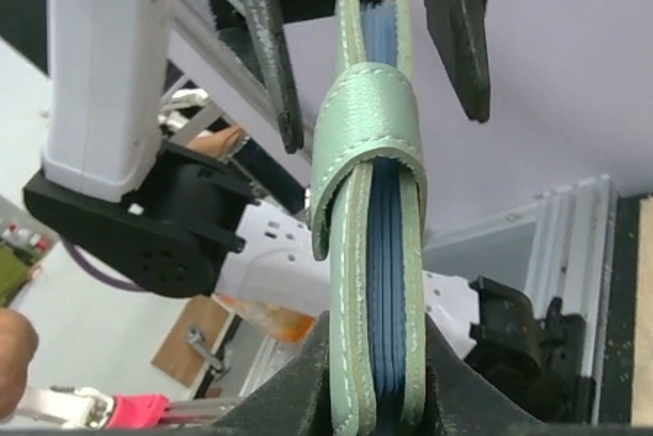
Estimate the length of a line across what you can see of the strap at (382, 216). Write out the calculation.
Physical size ≈ 2.0 cm
Opposite edges: (311, 216), (423, 217)
Size in the image = √((423 - 311)² + (217 - 216)²) = 112 px
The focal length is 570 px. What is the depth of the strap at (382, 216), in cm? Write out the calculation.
Depth = focal length · physical size / size in the image = 570 · 2.0 / 112 = 10.2 cm
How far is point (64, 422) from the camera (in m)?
0.957
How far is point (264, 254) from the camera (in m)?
0.400
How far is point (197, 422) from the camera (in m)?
0.935
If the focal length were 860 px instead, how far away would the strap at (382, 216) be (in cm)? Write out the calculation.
Depth = focal length · physical size / size in the image = 860 · 2.0 / 112 = 15.4 cm
